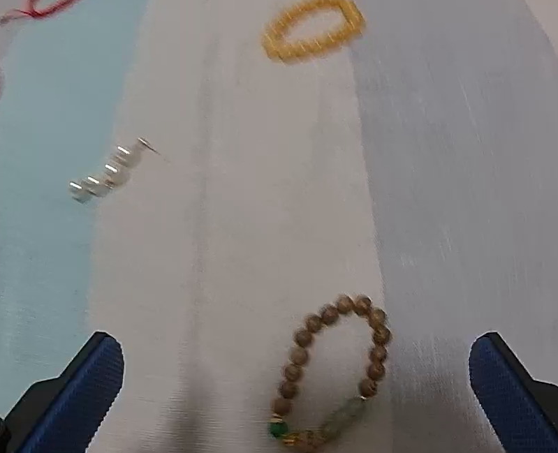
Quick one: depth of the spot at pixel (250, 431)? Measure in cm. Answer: 17.0cm
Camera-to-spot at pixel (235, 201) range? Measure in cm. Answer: 21.5cm
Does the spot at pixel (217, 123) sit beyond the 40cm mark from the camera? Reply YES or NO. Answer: NO
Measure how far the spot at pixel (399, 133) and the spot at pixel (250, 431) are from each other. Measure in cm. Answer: 16.5cm
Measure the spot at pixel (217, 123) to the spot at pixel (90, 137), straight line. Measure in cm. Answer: 8.4cm
